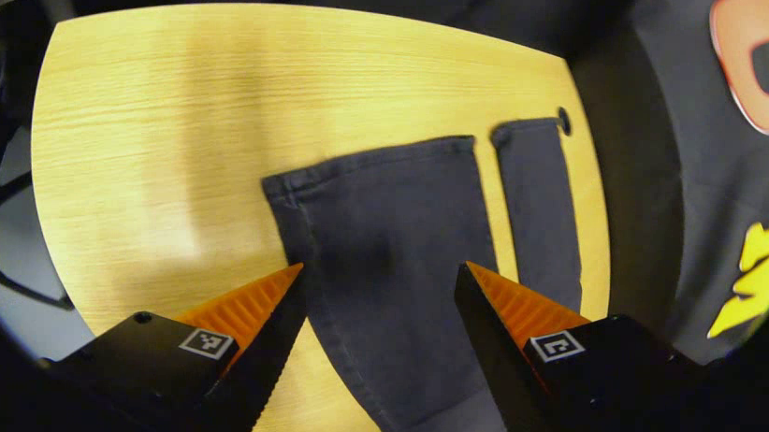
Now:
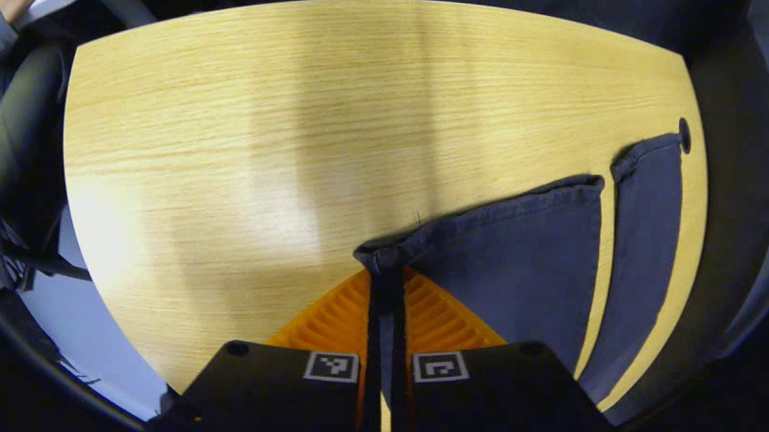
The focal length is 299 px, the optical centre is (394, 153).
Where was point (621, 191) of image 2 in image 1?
[502, 156]
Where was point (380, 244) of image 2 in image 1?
[307, 183]
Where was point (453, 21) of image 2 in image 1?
[357, 25]
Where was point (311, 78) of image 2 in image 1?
[253, 57]
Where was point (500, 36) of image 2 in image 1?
[394, 36]
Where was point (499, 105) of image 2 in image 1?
[392, 84]
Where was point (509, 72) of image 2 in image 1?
[400, 61]
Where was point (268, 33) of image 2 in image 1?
[223, 24]
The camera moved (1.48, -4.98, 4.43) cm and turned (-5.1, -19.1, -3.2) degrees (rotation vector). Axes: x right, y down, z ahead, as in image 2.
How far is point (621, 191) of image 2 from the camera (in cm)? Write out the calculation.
Match in image 1: (502, 156)
Lens distortion: too large to triangulate
Estimated depth ≈ 20.2 cm
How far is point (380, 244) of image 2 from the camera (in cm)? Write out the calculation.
Match in image 1: (307, 183)
Lens distortion: too large to triangulate
Estimated depth ≈ 14.6 cm
